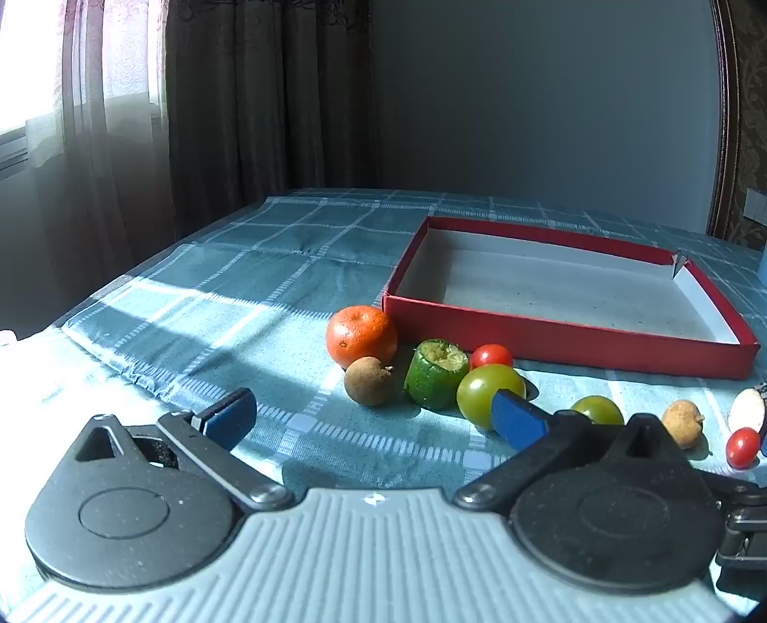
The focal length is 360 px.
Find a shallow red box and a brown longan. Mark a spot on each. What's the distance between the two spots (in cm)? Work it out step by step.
Shallow red box: at (566, 333), depth ≈ 20.1 cm
Brown longan: at (369, 381), depth ≈ 18.5 cm
Gap across the image ≈ 12.5 cm
Depth gap = 20.1 - 18.5 = 1.6 cm
Distance = √(gap across the image² + depth gap²) = √(12.5² + 1.6²) = 12.6 cm
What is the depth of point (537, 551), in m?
0.043
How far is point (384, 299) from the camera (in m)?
0.231
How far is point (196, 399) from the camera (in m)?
0.189
